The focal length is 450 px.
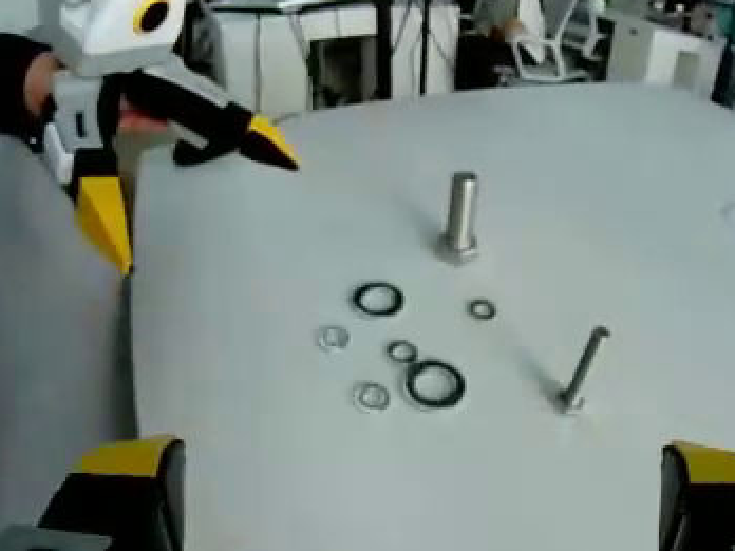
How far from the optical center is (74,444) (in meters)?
0.201

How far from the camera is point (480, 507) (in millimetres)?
186

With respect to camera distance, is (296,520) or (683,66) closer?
(296,520)

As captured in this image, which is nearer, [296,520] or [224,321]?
[296,520]

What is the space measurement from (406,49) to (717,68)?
2424mm

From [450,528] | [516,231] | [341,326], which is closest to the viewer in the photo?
[450,528]

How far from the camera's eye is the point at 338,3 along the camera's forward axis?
632 millimetres

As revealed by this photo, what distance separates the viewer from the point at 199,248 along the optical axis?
0.357 metres

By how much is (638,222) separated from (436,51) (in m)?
1.958

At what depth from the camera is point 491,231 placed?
36.2 cm

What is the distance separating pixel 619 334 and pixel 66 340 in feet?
1.236

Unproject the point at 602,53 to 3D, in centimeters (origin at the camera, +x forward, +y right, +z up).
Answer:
(253.8, 162.4, 154.6)

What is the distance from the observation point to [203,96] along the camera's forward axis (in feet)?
0.845

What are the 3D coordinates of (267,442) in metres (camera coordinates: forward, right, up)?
(0.220, -0.053, -0.087)

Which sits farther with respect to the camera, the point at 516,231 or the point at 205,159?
the point at 205,159

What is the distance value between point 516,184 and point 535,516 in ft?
1.090

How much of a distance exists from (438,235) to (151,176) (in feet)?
1.121

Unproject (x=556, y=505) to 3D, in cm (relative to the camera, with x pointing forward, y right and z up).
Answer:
(18.1, 8.8, -11.2)

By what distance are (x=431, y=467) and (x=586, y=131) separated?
535 mm

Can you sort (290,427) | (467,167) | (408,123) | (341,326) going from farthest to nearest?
(408,123), (467,167), (341,326), (290,427)

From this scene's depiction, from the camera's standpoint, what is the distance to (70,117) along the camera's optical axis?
188 millimetres

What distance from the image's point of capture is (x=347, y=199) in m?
0.409

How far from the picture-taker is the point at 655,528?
16.0 cm
